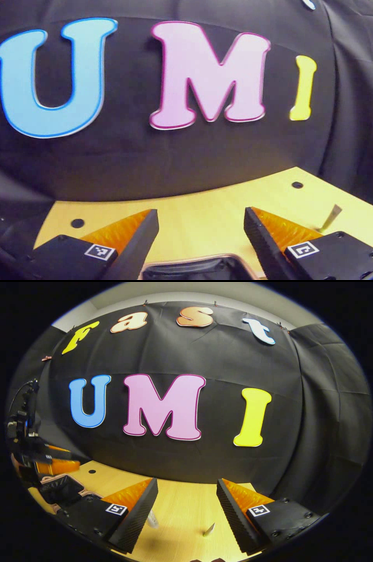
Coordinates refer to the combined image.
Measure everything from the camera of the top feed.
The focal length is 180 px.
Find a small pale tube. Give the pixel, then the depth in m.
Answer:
[331, 217], 0.332 m

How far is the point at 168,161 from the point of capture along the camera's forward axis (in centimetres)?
49.9

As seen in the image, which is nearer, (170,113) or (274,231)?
(274,231)

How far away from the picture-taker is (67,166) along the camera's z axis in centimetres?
42.9

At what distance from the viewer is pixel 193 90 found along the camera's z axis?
427 mm

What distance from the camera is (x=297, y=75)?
50.1 cm

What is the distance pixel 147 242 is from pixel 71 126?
0.38 meters

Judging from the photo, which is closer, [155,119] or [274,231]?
[274,231]

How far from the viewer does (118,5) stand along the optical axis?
0.935 feet

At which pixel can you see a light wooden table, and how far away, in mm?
[211,214], 505 mm

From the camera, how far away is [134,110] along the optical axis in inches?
16.16

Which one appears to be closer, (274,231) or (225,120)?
(274,231)

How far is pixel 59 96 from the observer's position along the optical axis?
329 millimetres

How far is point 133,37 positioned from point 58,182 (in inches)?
21.18

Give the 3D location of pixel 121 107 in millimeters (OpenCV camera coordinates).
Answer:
(-157, -86, 399)

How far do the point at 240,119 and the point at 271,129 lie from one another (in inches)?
5.41

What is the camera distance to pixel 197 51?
0.39m

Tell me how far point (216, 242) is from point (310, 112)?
2.101ft

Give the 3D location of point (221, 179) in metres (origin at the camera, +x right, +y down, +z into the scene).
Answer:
(0.117, 0.157, 0.581)
